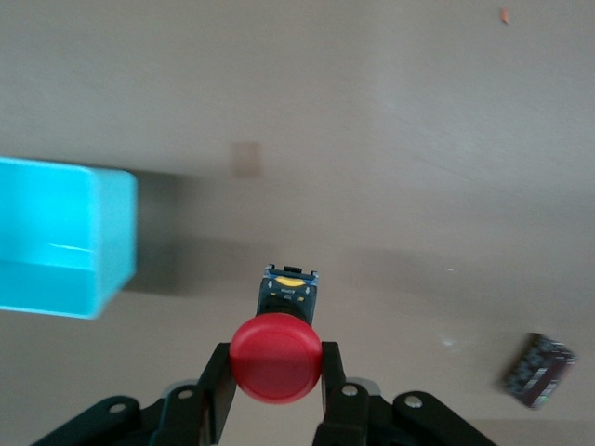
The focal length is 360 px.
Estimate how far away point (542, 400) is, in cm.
31.6
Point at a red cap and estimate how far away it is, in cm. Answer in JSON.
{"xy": [275, 350], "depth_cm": 14.2}
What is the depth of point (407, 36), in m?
0.28
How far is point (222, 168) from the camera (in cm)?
30.2
